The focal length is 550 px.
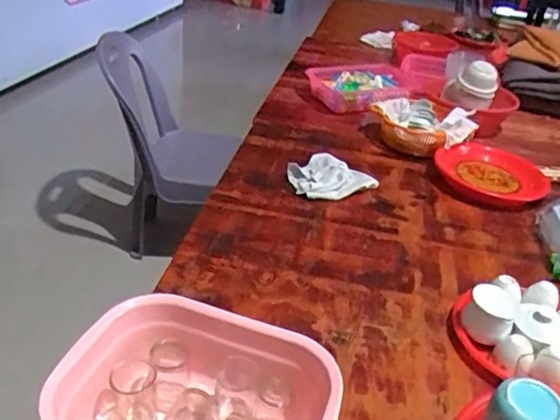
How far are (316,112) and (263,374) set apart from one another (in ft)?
3.456

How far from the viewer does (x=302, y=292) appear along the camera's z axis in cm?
92.9

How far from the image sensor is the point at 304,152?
1345mm

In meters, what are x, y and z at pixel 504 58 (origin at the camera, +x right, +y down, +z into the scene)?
(0.771, -0.520, 1.894)

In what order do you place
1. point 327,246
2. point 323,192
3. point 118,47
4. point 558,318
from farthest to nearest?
point 118,47 > point 323,192 > point 327,246 > point 558,318

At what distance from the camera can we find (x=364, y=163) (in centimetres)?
137.3

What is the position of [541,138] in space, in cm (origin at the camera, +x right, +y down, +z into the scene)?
(76.6, -21.0, 161.3)

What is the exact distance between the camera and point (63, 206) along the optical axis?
7.105 feet

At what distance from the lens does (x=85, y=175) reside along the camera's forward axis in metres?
2.207

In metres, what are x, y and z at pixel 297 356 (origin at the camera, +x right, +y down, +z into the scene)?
(0.022, 0.181, 0.678)

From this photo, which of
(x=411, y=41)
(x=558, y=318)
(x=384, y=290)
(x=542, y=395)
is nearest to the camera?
(x=542, y=395)

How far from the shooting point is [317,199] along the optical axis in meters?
1.174

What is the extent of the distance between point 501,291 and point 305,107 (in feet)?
2.990

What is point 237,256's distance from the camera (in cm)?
100.1

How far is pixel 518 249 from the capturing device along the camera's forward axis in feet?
3.539

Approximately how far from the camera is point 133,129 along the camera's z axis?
4.759ft

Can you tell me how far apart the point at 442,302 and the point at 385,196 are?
0.343 m

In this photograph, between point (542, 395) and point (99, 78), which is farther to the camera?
point (99, 78)

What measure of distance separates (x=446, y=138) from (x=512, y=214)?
259 millimetres

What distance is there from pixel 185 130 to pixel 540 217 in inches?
44.60

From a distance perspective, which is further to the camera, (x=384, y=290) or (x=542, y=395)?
(x=384, y=290)

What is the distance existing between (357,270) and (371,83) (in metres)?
0.857

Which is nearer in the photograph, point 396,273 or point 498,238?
point 396,273
